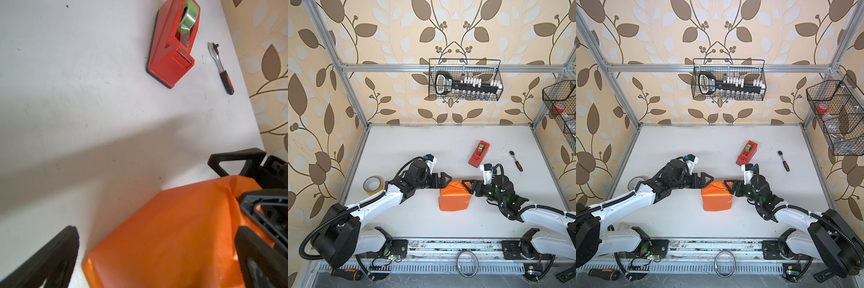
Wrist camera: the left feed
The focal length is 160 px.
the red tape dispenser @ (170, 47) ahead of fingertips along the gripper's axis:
22.2 centimetres
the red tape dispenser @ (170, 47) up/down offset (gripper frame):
up: 10.2 centimetres
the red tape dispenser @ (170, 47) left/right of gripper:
right
